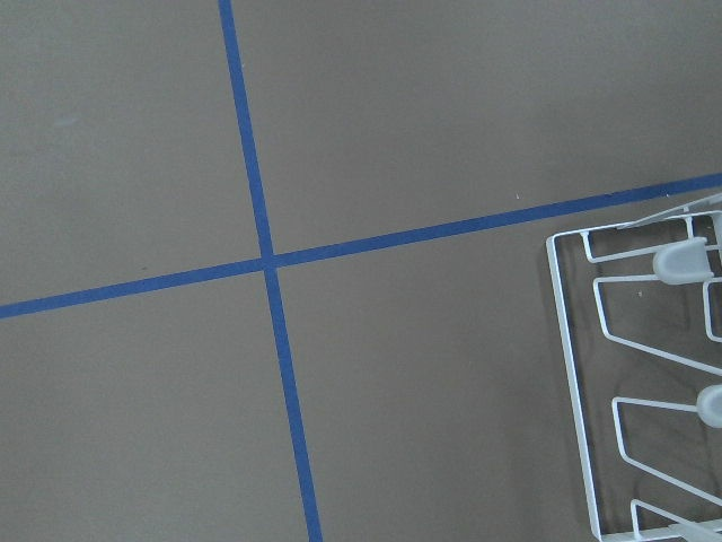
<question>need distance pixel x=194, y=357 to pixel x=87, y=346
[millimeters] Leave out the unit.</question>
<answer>87</answer>
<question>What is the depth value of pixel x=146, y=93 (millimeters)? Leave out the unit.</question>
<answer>424</answer>
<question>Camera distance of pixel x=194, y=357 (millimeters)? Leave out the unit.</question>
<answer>411</answer>
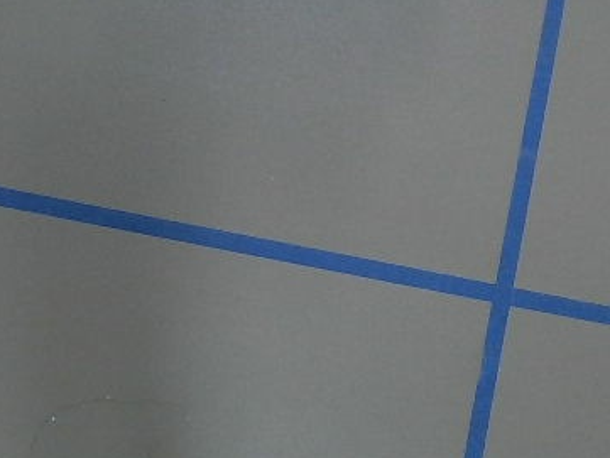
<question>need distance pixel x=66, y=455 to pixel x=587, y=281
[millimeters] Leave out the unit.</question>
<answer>294</answer>
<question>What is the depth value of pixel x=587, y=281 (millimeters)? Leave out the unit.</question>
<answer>439</answer>
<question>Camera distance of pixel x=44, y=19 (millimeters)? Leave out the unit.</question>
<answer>404</answer>
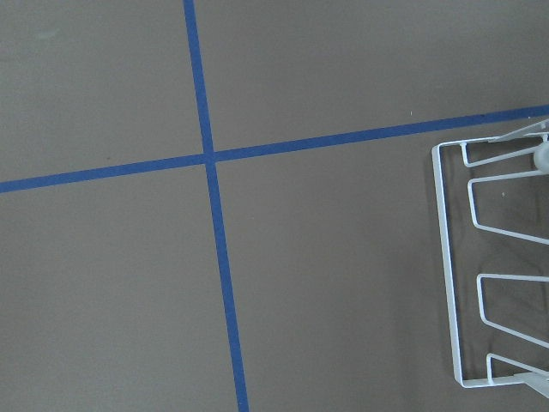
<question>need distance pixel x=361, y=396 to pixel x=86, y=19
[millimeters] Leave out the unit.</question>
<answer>457</answer>
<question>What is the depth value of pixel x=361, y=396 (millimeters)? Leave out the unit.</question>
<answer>383</answer>
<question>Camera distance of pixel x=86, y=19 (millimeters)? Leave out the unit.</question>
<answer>393</answer>
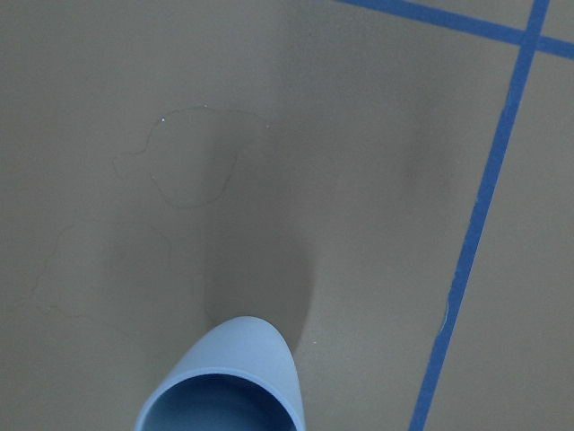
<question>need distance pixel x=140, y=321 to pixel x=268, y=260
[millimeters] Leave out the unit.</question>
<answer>101</answer>
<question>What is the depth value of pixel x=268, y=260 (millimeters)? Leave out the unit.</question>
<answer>286</answer>
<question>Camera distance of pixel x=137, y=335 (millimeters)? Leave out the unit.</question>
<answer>292</answer>
